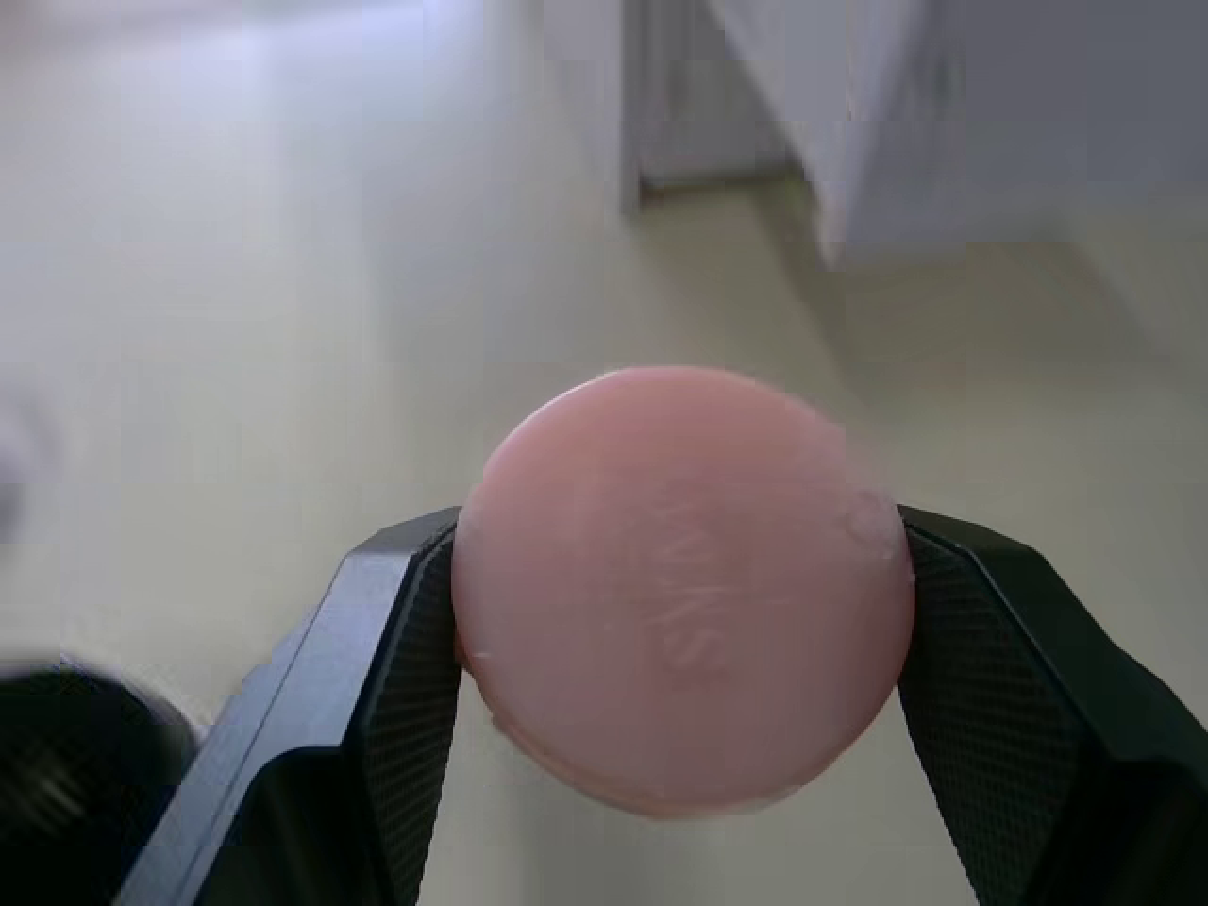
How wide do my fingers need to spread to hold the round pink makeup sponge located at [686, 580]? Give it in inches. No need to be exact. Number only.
2
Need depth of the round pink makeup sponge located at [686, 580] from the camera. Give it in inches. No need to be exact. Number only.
3
